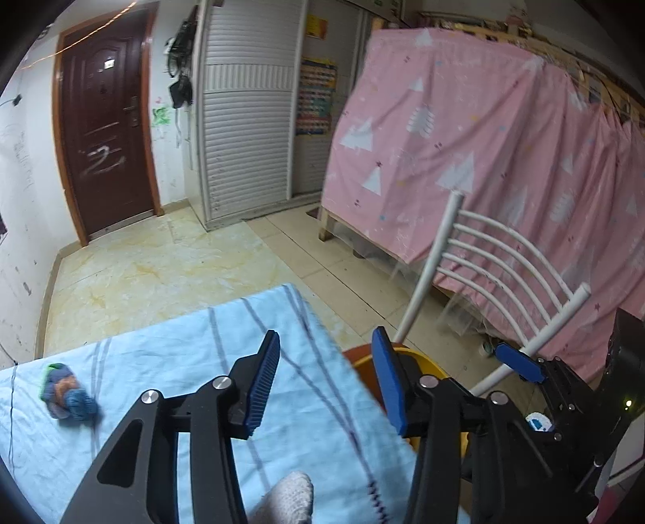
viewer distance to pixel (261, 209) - 6 ft.
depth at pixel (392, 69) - 3 ft.
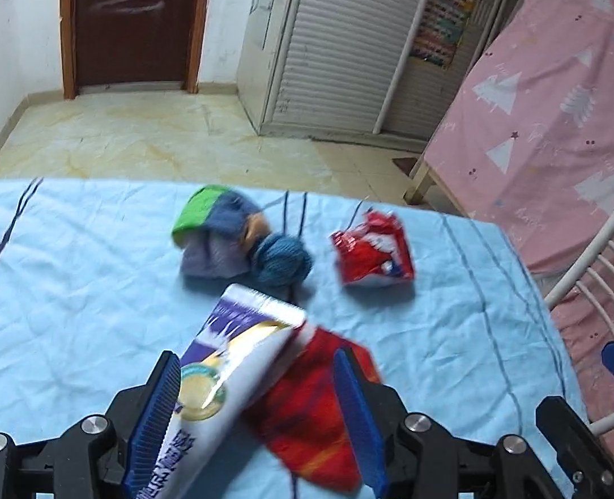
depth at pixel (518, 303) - 1 ft.
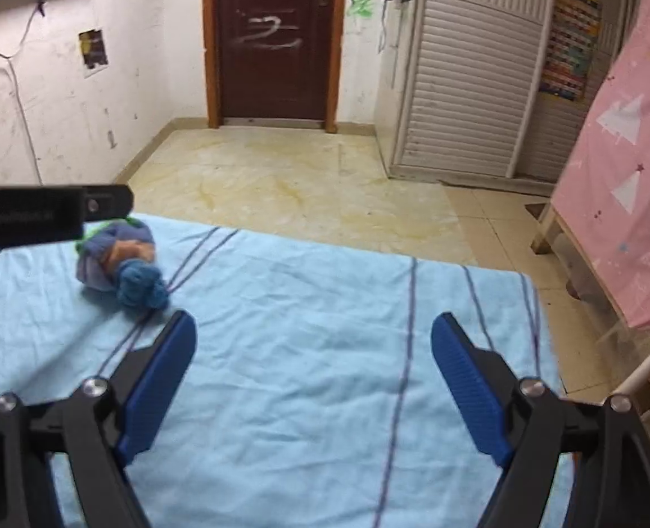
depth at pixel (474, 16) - 4 ft.
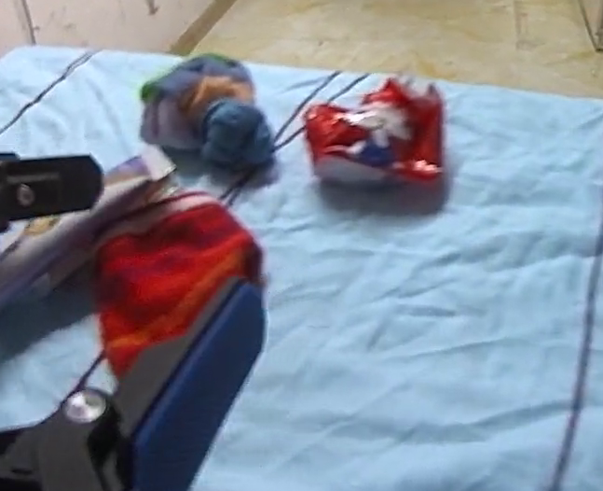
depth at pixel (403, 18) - 6 ft.
